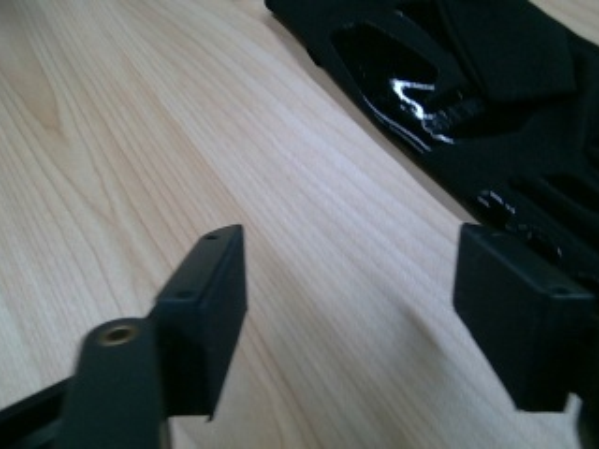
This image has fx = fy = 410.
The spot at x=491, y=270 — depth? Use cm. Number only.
8.0

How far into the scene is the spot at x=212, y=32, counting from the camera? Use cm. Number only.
18.6

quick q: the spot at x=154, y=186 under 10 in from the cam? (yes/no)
yes

